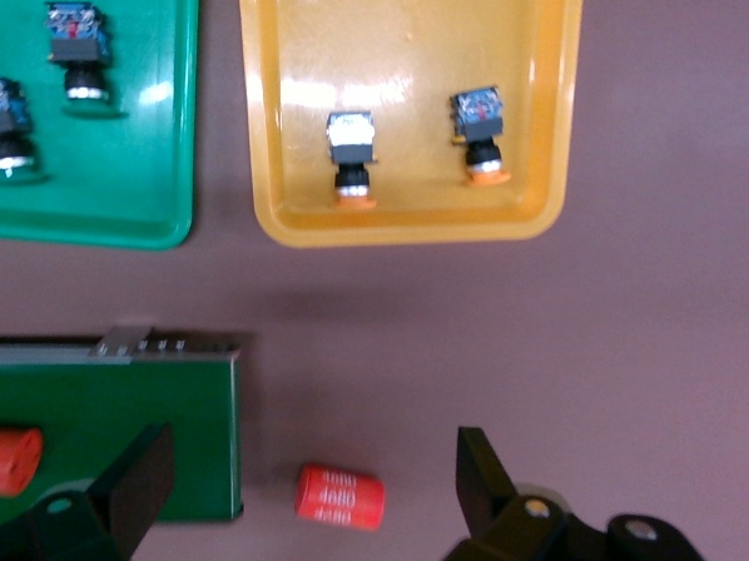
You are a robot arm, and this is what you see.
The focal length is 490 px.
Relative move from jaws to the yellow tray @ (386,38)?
Right 42 mm, then up 216 mm, then forward 260 mm
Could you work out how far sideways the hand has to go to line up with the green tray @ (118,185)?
Left 183 mm
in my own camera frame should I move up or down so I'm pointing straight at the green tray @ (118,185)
Up
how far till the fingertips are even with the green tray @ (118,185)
256 mm
